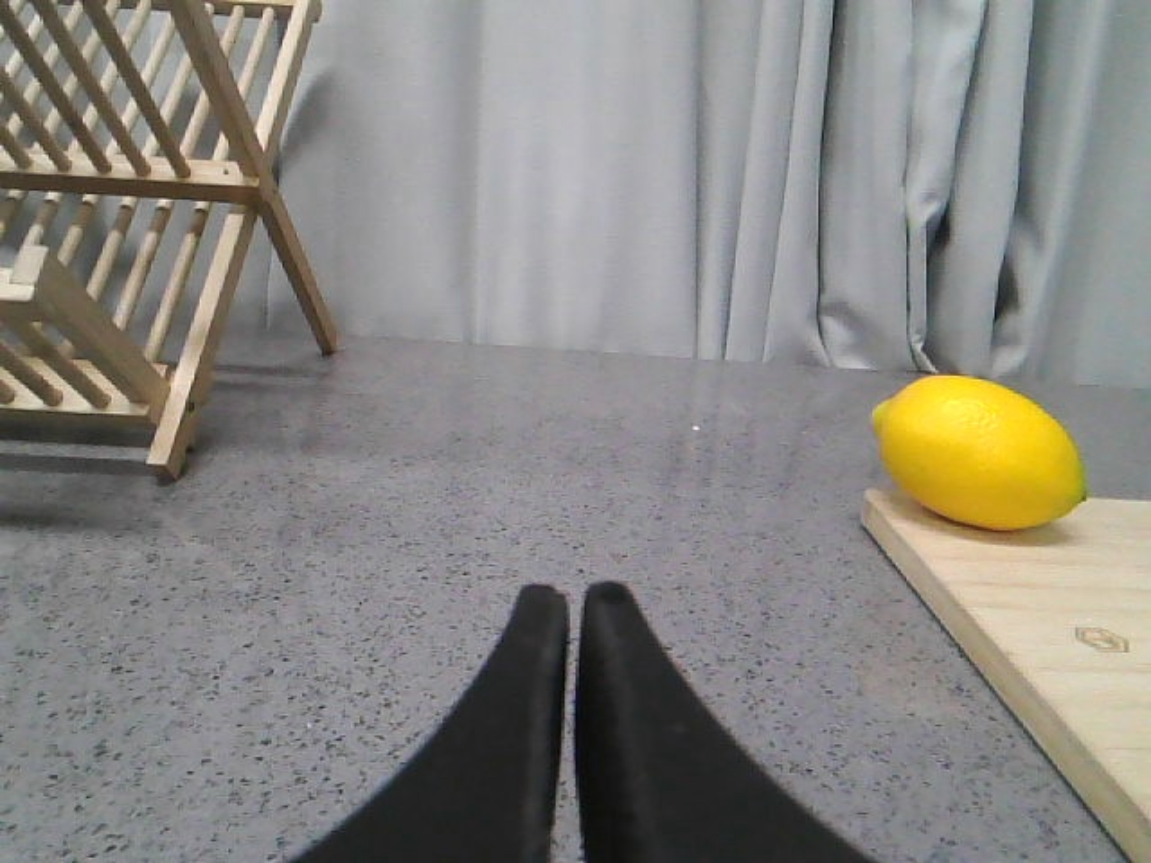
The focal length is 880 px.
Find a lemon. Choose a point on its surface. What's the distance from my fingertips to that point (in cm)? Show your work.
Where the fingertips would meet: at (573, 647), depth ≈ 11.6 cm
Lemon: at (968, 444), depth ≈ 37.8 cm
Forward = object depth - fingertip depth = 37.8 - 11.6 = 26.2 cm
Right of the fingertips ≈ 16.6 cm
Down from the fingertips ≈ -1.2 cm
Distance = √(forward² + right² + down²) = √(26.2² + 16.6² + (-1.2)²) = 31.0 cm
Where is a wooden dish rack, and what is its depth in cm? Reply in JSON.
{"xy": [146, 106], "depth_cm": 46.2}
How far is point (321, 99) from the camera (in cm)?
71.2
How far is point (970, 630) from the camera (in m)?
0.330
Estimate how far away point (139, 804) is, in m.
0.239
